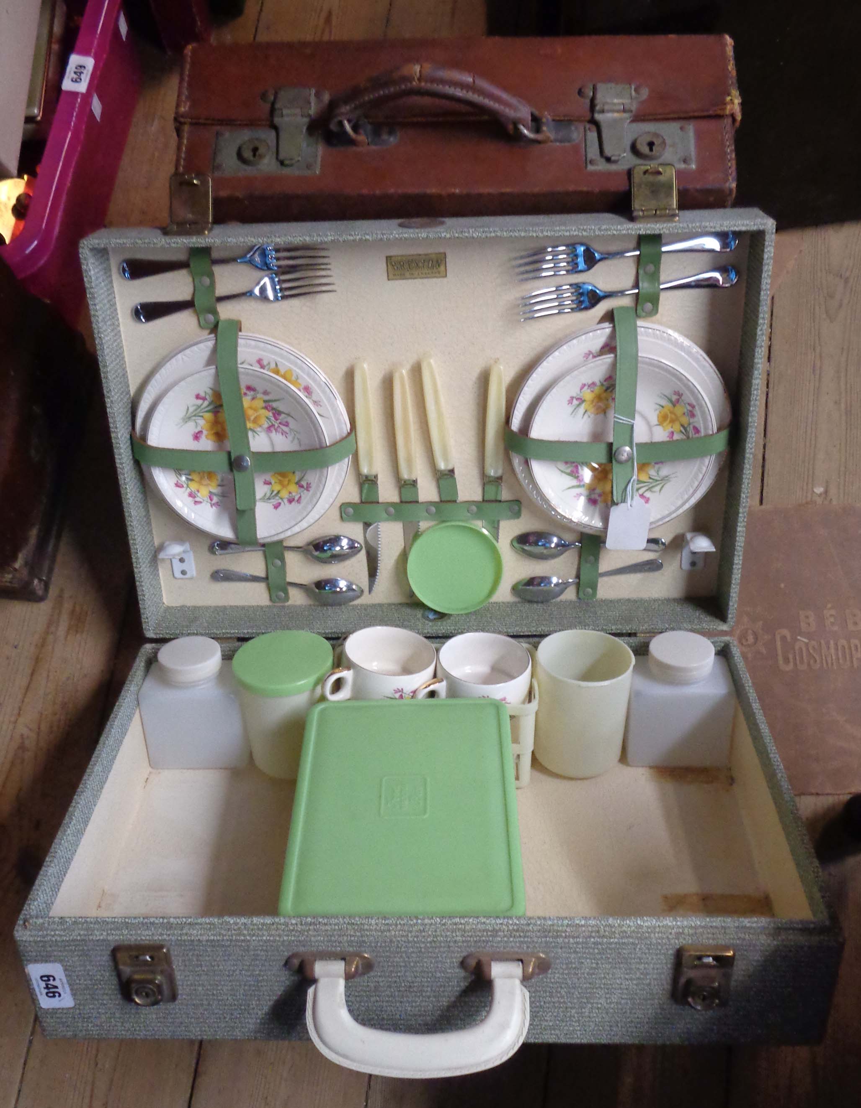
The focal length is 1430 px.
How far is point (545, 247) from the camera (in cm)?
108.6
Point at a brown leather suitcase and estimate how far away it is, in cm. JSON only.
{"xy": [460, 124], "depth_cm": 109.1}
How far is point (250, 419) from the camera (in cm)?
115.2
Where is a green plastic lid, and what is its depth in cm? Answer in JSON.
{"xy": [404, 812], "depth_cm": 102.5}
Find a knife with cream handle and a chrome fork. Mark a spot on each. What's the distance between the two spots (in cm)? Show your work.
Knife with cream handle: at (367, 465), depth ≈ 116.0 cm
Chrome fork: at (596, 295), depth ≈ 110.0 cm
Difference in the image plane ≈ 21.9 cm
Depth difference = 116.0 - 110.0 = 6.0 cm
Straight-line distance = sqrt(difference in the image plane^2 + depth difference^2) = sqrt(21.9^2 + 6.0^2) = 22.7 cm
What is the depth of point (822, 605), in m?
1.297
